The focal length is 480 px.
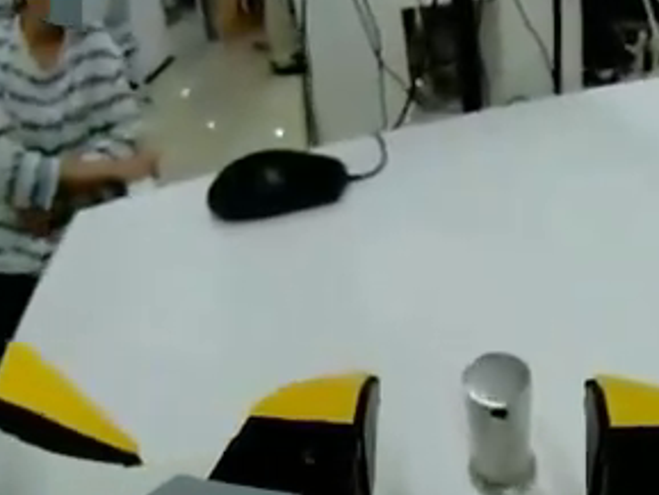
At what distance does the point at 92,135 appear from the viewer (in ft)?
2.948

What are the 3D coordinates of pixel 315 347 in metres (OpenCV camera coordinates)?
(-0.008, 0.050, 0.242)

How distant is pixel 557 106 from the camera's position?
41.0cm

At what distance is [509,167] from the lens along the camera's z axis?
1.106 feet

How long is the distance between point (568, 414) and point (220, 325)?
187 millimetres

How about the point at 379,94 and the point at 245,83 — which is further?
the point at 245,83

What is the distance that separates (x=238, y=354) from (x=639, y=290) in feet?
0.692

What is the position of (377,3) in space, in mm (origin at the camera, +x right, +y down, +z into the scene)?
(148, -924, 1678)

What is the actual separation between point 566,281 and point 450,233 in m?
0.082

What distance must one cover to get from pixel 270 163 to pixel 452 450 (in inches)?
9.64

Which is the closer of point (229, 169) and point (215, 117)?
point (229, 169)

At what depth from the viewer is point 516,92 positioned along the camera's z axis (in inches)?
71.89

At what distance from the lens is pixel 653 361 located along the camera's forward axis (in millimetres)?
177

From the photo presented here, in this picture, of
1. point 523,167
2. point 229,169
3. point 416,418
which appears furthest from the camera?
point 229,169

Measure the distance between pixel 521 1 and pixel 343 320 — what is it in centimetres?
181.8

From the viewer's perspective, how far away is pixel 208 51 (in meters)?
4.691

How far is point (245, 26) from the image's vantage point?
4.389m

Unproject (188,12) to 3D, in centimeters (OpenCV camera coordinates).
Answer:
(-173.8, -249.2, 485.3)

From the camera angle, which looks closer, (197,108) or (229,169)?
(229,169)

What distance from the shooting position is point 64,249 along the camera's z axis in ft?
1.261

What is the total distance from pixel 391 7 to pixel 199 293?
1699 mm

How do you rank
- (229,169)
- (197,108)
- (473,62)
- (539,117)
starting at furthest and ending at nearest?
1. (197,108)
2. (473,62)
3. (539,117)
4. (229,169)

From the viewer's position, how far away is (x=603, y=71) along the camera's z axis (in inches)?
74.81
